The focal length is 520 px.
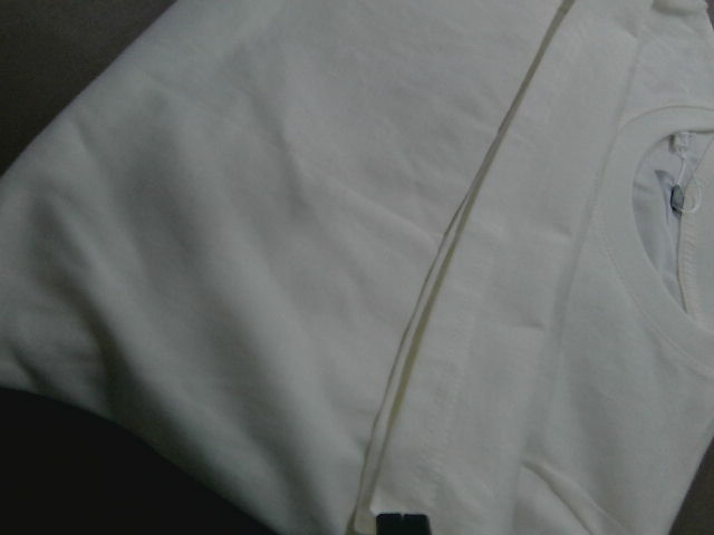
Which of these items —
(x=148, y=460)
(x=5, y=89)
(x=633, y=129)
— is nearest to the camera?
(x=148, y=460)

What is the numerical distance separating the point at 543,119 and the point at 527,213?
72 millimetres

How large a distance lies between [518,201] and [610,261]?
57 mm

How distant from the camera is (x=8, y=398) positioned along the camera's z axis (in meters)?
0.185

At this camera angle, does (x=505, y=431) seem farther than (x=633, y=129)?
No

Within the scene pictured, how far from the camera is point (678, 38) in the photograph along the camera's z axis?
1.244 ft

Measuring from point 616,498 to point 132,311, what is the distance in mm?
213

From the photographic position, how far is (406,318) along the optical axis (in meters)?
0.226

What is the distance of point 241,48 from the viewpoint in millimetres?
270

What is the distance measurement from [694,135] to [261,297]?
30.2cm

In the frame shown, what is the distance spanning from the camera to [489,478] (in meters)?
0.199

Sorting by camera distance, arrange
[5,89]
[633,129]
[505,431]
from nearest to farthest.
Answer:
[505,431]
[5,89]
[633,129]

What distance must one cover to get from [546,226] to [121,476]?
22.2 cm

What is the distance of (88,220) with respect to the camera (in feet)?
0.696

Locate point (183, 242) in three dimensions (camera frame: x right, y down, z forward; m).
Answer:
(-0.073, -0.010, 0.217)

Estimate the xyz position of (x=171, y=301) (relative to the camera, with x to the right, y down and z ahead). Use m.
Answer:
(-0.075, 0.014, 0.206)

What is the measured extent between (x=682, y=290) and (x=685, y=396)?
5.9 cm

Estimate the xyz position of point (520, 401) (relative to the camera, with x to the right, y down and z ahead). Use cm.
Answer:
(6.9, 5.8, 21.8)

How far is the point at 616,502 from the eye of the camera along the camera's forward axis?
21.5 centimetres

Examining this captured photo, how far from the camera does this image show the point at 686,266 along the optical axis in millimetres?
281

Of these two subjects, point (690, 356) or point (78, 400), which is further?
point (690, 356)

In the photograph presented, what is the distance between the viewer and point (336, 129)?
263 mm

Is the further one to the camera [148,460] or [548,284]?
[548,284]
